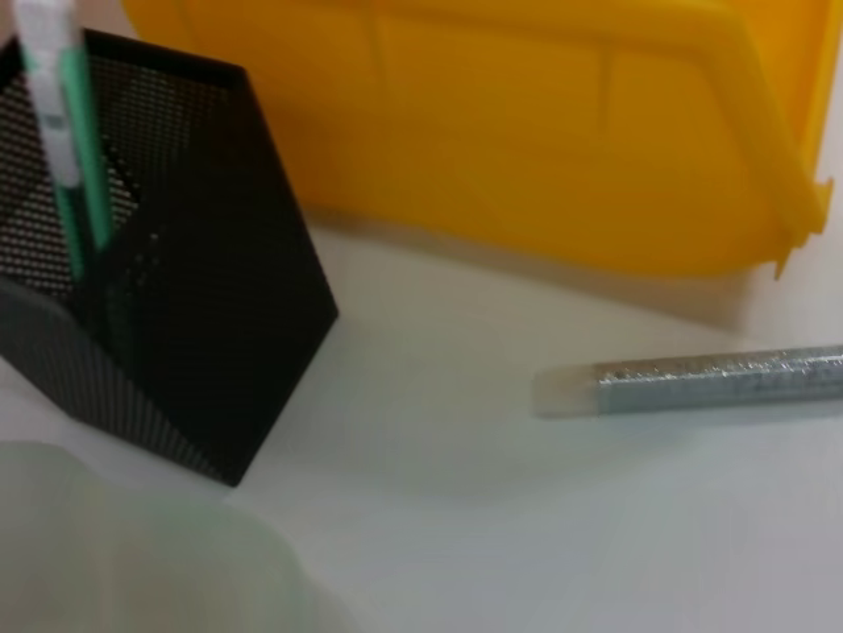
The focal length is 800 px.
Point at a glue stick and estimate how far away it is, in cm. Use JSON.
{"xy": [698, 383], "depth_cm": 24.2}
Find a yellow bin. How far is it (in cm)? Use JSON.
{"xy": [527, 132], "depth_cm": 22.8}
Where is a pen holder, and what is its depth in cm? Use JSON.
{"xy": [173, 331], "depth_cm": 20.2}
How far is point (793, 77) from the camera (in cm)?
27.2
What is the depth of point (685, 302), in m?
0.270
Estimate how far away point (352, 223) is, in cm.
30.8
